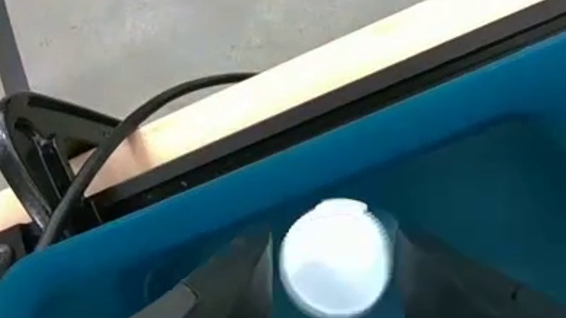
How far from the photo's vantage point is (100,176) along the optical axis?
194 mm

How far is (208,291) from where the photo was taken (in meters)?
0.071

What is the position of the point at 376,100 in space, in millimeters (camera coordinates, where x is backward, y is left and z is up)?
(-167, -33, 21)

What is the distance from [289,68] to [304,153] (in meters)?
0.077

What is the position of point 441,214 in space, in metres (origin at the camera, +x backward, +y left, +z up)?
(-0.169, -0.058, -0.020)

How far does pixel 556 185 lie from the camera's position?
160mm

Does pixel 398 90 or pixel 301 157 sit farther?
pixel 398 90

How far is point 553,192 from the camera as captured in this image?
6.31 inches

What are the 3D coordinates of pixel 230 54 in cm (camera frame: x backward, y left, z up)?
(-106.6, 11.9, 23.6)

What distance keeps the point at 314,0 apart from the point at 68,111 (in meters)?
0.895

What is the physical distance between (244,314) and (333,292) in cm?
4.7

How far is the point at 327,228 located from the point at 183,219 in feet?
0.156

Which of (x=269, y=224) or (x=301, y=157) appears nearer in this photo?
(x=301, y=157)

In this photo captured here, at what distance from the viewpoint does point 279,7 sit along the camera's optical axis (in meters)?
1.047

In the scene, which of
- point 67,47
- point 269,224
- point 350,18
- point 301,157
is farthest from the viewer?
point 67,47

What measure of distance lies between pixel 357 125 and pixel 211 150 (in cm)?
8.1

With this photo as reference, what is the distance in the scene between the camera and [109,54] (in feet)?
3.761

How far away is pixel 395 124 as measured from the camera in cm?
11.7

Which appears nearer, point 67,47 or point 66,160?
point 66,160

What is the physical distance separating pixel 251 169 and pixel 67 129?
11.8 centimetres

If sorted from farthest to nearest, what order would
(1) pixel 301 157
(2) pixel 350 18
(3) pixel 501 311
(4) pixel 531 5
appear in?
(2) pixel 350 18
(4) pixel 531 5
(1) pixel 301 157
(3) pixel 501 311

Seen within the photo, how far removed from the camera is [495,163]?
6.52 inches

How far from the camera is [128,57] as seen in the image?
1.131m
